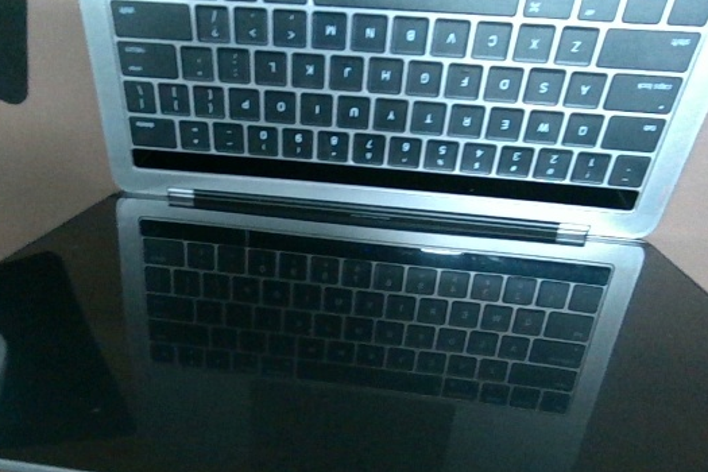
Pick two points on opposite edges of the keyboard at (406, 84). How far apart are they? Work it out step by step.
True span ≈ 27.3 cm
Endpoints: (120, 77), (680, 92)
Span in the image = √((680 - 120)² + (92 - 77)²) = 560 px
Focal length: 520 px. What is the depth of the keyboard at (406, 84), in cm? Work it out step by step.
Depth = focal length · true span / span in the image = 520 · 27.3 / 560 = 25.4 cm
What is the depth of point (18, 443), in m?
0.133
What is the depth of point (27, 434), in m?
0.137
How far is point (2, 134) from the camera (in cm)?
30.5
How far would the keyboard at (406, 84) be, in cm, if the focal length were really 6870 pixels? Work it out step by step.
Depth = focal length · true span / span in the image = 6870 · 27.3 / 560 = 334.9 cm
